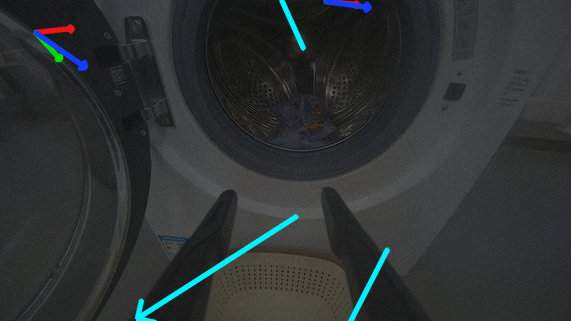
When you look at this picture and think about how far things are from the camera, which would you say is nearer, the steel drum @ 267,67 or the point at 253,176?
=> The point at 253,176.
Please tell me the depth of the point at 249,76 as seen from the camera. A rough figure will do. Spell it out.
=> Fifty-nine centimetres.
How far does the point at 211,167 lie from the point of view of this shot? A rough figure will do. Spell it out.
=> Thirty-six centimetres.
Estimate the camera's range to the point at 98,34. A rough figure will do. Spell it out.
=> Nineteen centimetres.
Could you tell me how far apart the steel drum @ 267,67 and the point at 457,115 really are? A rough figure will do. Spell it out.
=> Forty-five centimetres.
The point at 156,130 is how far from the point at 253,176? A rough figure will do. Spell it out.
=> Sixteen centimetres.
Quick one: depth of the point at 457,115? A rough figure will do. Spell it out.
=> Twenty-eight centimetres.
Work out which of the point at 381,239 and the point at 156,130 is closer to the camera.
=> The point at 156,130.
